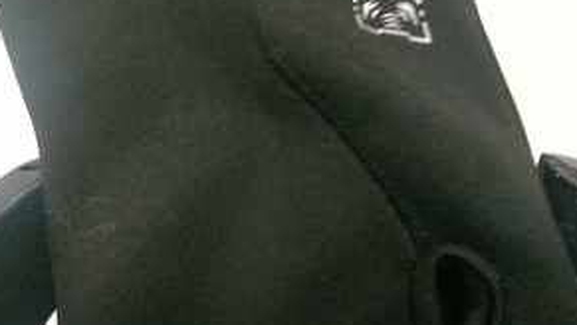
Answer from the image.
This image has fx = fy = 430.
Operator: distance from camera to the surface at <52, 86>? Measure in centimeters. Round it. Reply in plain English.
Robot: The surface at <52, 86> sits about 7 cm away.
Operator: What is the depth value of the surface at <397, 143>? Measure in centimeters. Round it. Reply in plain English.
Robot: Around 6 cm.
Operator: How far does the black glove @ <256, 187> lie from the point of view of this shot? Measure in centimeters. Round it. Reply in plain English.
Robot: Estimated at 6 cm.
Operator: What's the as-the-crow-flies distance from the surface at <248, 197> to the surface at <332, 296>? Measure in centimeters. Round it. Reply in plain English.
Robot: 2 cm or so.
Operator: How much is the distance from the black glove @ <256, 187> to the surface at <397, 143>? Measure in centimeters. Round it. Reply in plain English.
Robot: The distance is about 2 cm.
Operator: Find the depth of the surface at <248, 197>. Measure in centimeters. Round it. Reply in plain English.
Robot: 6 cm or so.
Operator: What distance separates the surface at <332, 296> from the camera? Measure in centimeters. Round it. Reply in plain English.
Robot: Depth: 6 cm.
